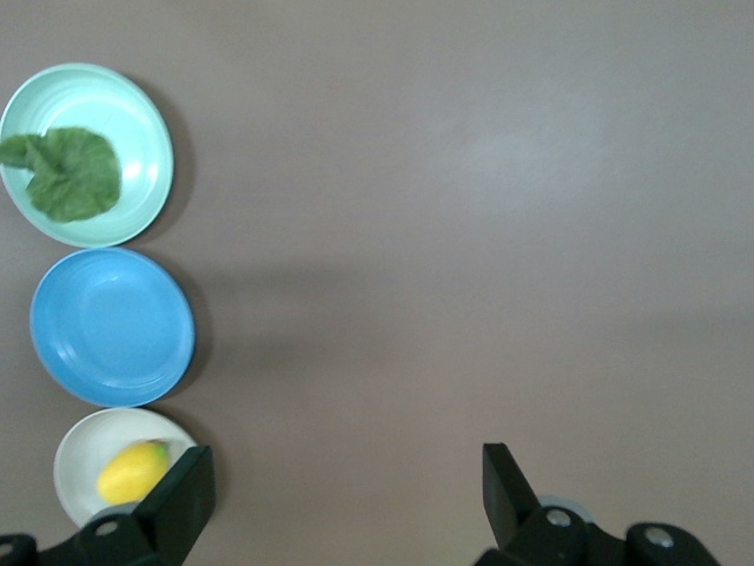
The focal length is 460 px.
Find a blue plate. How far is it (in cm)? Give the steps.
Pixel: (111, 315)
Edge pixels: (31, 327), (193, 327)
Size in pixels = 193 - 31 = 162 px
Physical size ~ 19.1 cm
Depth = focal length * physical size / size in pixels = 460 * 19.1 / 162 = 54.2 cm
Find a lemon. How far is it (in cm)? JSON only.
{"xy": [139, 465], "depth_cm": 53.0}
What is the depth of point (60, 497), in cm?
56.4
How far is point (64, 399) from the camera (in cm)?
58.6
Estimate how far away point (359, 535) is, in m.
0.604
